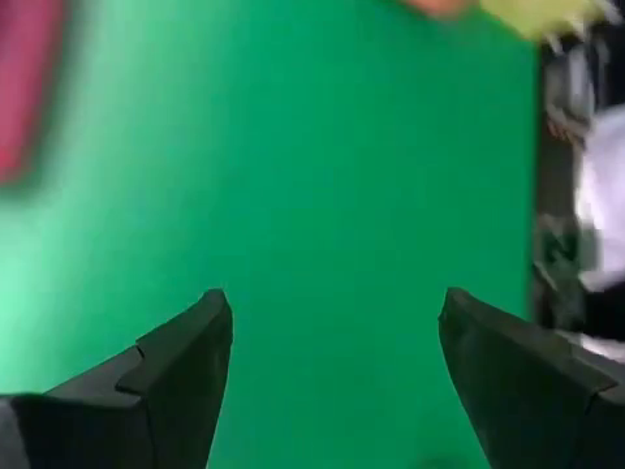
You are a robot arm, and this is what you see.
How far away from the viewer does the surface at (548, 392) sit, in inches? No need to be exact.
3 in
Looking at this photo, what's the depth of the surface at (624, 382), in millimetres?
62 mm
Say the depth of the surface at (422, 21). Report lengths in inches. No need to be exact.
16 in
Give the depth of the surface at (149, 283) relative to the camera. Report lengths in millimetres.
254 mm
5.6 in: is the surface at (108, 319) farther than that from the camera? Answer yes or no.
yes
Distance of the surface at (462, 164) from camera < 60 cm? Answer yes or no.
yes
